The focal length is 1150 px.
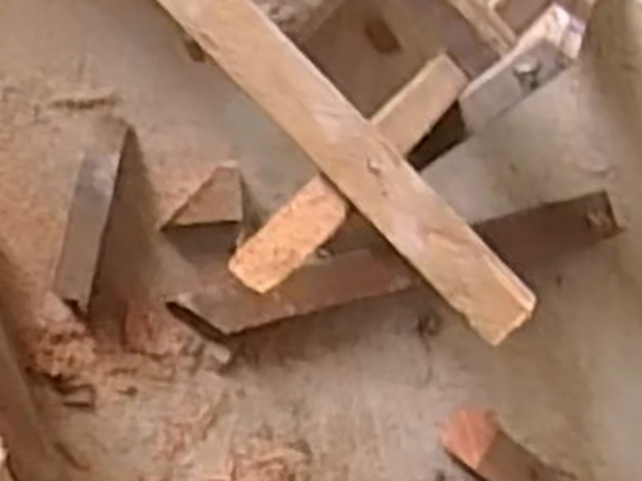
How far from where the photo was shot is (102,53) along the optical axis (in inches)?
26.09

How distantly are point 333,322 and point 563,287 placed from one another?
0.144 meters

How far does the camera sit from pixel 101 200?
2.073 feet

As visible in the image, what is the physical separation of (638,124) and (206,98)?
269 mm

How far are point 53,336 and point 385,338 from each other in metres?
0.192

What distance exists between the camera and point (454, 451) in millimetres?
687

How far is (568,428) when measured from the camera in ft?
2.311

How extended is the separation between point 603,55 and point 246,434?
318 millimetres

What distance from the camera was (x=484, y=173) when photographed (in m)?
0.698

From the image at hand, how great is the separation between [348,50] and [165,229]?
15.4 centimetres

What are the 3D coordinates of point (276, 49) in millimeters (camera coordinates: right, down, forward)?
(-20, -83, 496)

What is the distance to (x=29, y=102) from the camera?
2.142 ft

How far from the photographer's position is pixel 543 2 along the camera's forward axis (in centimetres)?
59.0

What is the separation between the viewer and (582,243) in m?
0.703

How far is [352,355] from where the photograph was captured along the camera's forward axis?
68.4cm

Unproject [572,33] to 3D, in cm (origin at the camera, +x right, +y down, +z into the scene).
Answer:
(12.5, -10.3, 57.4)

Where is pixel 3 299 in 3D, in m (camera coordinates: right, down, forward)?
(-0.179, 0.033, 0.645)

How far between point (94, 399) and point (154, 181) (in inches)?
5.04
